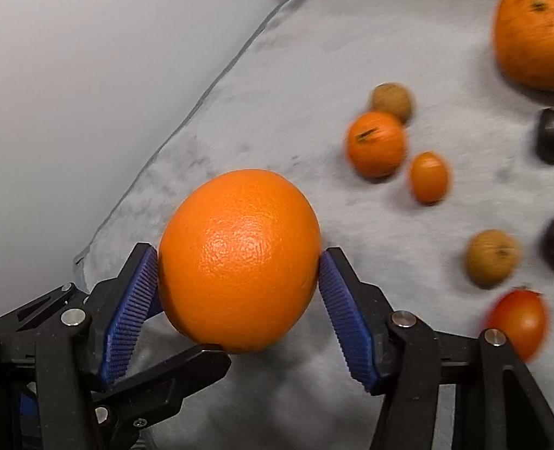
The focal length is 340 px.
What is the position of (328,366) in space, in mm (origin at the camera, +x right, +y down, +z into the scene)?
(27, 70, 154)

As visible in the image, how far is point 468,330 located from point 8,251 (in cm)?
39.4

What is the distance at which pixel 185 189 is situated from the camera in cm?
26.3

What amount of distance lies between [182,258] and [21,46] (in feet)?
0.84

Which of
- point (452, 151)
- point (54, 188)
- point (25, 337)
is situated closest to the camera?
point (25, 337)

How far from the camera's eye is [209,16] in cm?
28.9

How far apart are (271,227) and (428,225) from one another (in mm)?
93

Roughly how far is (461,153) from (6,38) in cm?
35.1

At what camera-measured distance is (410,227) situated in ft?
0.54

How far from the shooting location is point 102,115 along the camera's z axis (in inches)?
10.81

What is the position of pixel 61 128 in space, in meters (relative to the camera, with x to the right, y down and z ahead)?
(-0.199, -0.084, 0.254)

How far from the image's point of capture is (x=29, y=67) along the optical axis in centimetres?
20.6

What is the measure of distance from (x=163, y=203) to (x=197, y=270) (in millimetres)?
177

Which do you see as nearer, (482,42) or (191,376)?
(191,376)

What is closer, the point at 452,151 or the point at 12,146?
the point at 452,151

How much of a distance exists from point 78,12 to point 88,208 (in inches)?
7.81

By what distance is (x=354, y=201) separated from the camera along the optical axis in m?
0.19

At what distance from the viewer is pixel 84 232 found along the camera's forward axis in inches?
12.59

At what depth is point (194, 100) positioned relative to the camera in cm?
32.7

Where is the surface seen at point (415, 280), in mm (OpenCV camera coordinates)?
(67, 29, 152)

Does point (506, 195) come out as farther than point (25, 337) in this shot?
Yes

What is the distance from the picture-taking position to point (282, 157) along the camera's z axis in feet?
0.75

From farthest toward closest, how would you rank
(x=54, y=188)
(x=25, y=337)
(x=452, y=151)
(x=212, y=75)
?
1. (x=212, y=75)
2. (x=54, y=188)
3. (x=452, y=151)
4. (x=25, y=337)
